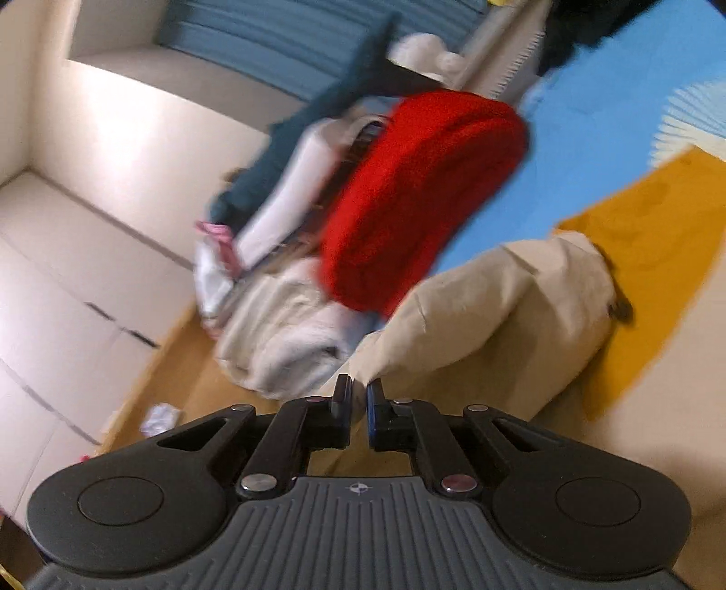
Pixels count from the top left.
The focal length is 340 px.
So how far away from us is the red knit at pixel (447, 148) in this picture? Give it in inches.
21.6 in.
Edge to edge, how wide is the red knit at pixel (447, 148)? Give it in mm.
241 mm.
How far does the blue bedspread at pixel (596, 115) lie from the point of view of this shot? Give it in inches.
14.7 in.
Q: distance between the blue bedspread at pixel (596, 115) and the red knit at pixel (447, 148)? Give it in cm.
27.5 cm.
